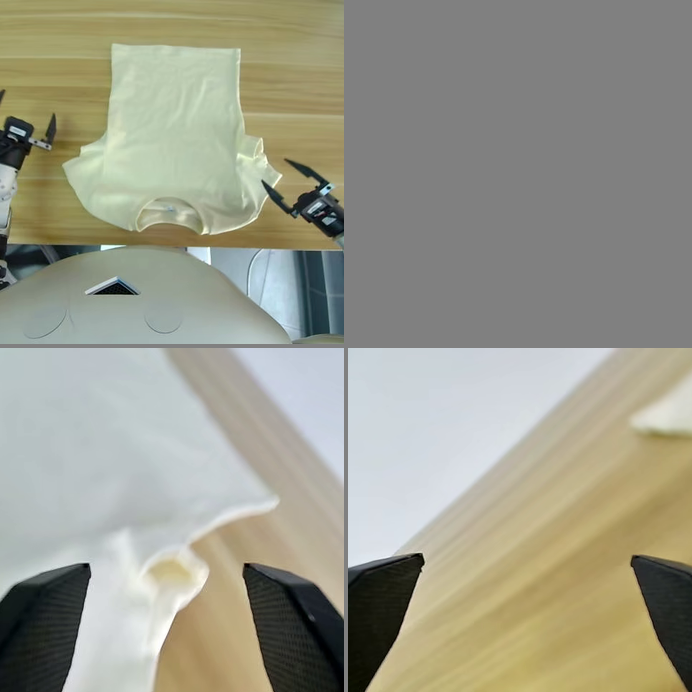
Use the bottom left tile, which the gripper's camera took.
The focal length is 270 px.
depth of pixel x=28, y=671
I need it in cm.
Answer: That's 5.6 centimeters.
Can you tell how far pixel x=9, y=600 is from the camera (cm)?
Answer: 6.1 centimeters, roughly.
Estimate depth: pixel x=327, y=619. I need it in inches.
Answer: Roughly 2.5 inches from the viewpoint.
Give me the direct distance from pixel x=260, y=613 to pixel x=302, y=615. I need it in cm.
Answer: About 2.4 centimeters apart.
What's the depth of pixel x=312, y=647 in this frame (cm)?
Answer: The depth is 6.1 centimeters.
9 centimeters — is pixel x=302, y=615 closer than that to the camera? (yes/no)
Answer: yes
